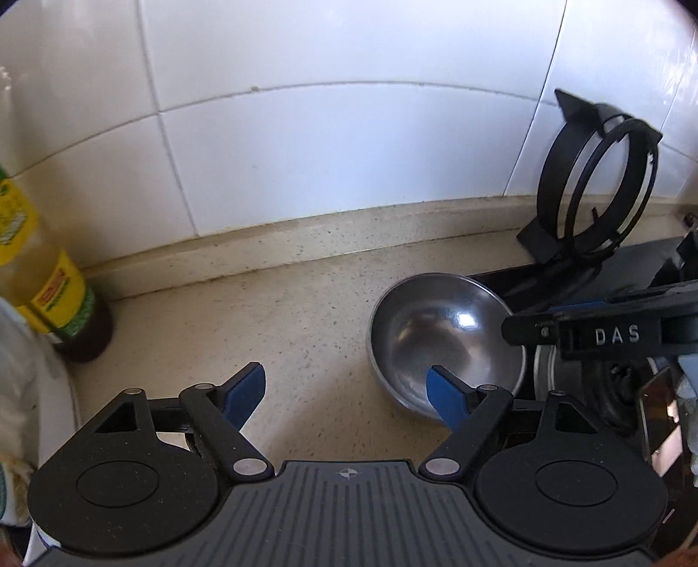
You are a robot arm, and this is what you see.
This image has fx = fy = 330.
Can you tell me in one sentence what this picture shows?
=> A black gripper reaches over a pale speckled kitchen counter with a shiny metal bowl, a bottle with a yellow and green label, and part of a black stove, in front of a white tiled wall.
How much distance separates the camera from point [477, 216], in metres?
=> ~0.327m.
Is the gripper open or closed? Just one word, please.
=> Open
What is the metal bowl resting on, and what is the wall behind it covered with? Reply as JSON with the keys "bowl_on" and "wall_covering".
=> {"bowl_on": "counter", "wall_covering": "white tiles"}
